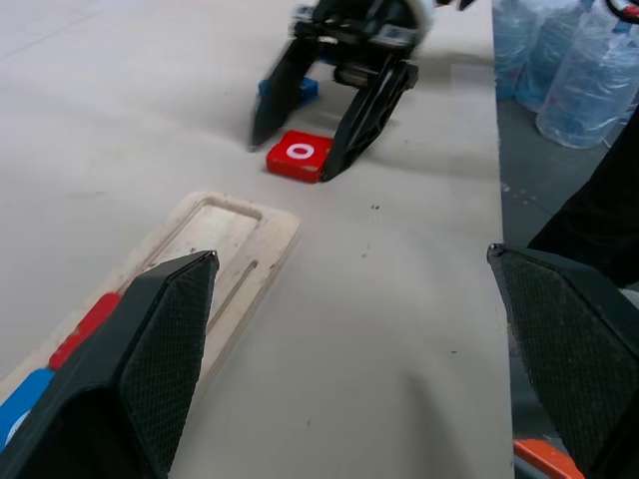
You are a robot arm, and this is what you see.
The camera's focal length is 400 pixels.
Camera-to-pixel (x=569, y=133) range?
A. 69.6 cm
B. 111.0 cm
B
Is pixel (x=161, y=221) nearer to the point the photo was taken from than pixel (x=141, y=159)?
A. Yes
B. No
A
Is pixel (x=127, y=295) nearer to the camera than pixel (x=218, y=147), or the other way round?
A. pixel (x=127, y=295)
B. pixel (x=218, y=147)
A
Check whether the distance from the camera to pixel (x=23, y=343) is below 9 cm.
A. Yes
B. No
B
